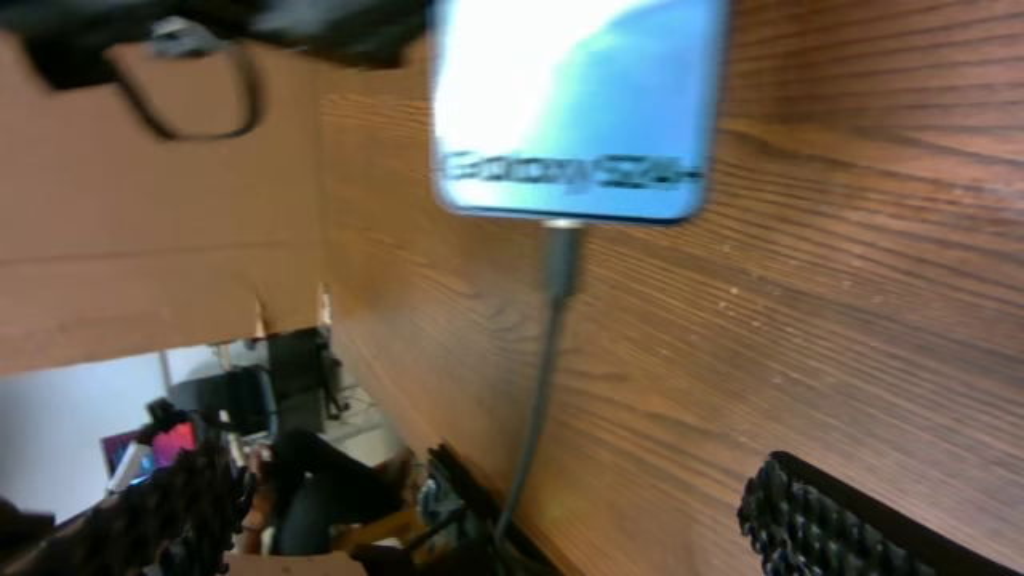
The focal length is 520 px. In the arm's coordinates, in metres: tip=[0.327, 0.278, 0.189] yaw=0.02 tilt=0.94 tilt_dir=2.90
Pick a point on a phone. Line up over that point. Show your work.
Phone: pixel (578, 80)
Where the gripper would land: (895, 310)
Offset right in the picture ≈ -0.038 m
Offset up in the picture ≈ 0.078 m
Picture right, in the arm's axes = (cos(yaw), sin(yaw)) = (cos(0.02), sin(0.02)) = (1.000, 0.020)
Picture up, in the arm's axes = (-sin(yaw), cos(yaw)) = (-0.020, 1.000)
Move = offset right × picture right + offset up × picture up = -0.038 × (1.000, 0.020) + 0.078 × (-0.020, 1.000) = (-0.040, 0.077) m
Target = tip + move = (0.327, 0.278) + (-0.040, 0.077) = (0.287, 0.355) m
Distance to move = √((-0.040)² + 0.077²) = 0.087 m
Lined up before the move (within 0.02 m)? 0.087 ≥ 0.02, so no
